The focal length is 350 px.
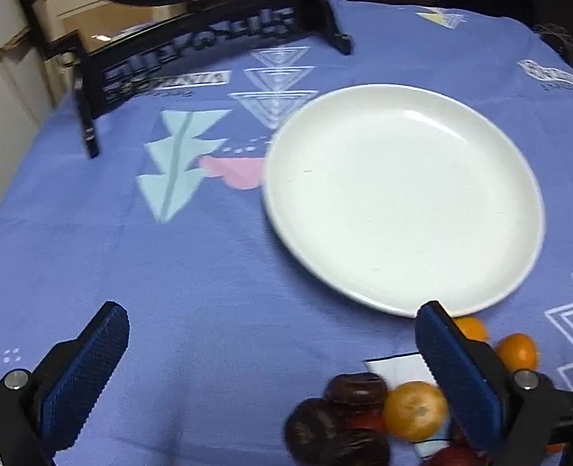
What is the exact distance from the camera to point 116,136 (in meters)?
0.390

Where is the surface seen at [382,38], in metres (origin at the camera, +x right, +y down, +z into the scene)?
(0.153, -0.299, 0.475)

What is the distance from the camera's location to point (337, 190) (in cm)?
31.0

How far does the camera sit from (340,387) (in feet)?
0.654

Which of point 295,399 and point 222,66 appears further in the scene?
point 222,66

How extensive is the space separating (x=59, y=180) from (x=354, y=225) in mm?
336

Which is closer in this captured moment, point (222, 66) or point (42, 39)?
point (42, 39)

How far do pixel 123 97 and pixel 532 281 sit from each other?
1.709 ft

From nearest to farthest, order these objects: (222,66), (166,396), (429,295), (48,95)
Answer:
(166,396), (429,295), (222,66), (48,95)

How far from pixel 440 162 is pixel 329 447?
27.0 cm

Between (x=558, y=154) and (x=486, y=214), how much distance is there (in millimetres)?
170

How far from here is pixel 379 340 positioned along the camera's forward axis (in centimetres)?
24.4

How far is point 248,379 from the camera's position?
236 mm

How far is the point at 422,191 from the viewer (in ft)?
0.996

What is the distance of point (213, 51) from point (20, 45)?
1.193 metres

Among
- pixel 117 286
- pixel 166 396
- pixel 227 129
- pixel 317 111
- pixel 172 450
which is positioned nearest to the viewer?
pixel 172 450

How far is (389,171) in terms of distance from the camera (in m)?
0.317

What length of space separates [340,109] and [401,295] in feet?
0.641

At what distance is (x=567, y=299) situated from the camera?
0.239 metres

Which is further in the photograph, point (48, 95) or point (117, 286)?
point (48, 95)

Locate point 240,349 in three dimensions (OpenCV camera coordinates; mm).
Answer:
(-33, 86, 248)

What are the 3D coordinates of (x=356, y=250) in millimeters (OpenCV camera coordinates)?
(56, 14, 278)

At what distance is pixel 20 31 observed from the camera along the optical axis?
0.927 meters
